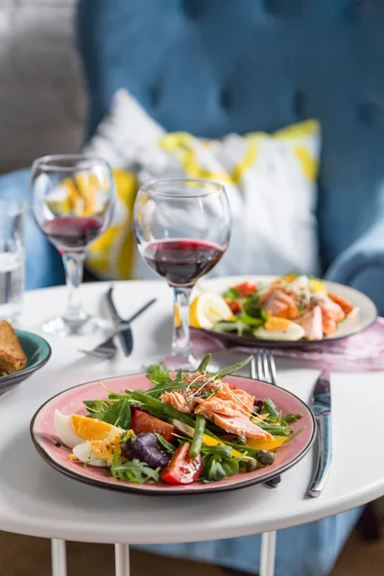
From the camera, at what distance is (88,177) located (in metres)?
1.30

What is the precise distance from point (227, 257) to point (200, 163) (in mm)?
302

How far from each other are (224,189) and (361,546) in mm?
1327

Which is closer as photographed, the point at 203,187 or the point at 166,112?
the point at 203,187

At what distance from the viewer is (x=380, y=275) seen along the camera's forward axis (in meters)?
1.87

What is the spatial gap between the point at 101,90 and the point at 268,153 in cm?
61

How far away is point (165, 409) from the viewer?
0.80 meters

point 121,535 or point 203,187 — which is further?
point 203,187

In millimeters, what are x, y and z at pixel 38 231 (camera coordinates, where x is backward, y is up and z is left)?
(-2086, 147, 400)

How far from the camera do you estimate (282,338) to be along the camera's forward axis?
1.13 metres

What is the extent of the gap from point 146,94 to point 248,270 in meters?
0.76

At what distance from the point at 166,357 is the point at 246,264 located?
3.94 ft

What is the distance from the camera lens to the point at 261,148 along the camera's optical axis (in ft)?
7.92

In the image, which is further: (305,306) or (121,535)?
(305,306)

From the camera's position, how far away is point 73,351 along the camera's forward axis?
1153mm

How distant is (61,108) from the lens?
3.10 metres

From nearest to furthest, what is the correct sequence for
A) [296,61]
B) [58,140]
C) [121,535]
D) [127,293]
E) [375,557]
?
1. [121,535]
2. [127,293]
3. [375,557]
4. [296,61]
5. [58,140]

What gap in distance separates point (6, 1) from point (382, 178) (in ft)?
4.98

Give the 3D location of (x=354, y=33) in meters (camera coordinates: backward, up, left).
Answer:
(-2.42, 0.77, -0.49)

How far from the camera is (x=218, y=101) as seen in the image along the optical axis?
2.64 metres

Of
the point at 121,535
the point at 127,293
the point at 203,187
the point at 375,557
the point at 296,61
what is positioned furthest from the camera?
the point at 296,61

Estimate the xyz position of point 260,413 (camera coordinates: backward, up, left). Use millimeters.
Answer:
(-847, -133, -73)

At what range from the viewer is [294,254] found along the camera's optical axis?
2316 mm
